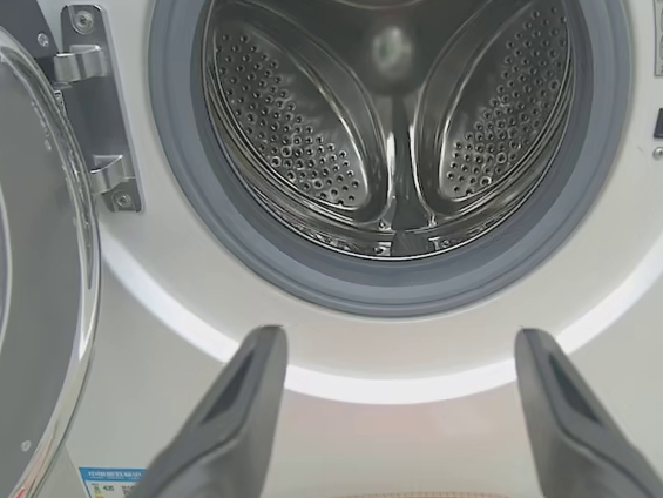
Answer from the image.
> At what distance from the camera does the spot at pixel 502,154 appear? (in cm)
46.2 cm
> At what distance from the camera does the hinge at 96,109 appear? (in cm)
42.9 cm
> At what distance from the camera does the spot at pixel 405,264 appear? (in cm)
46.4 cm
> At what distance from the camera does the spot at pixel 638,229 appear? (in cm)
41.1 cm
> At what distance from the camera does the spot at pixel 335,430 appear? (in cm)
50.2 cm
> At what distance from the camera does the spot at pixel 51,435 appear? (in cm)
29.5 cm
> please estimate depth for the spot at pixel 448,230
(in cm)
44.5 cm
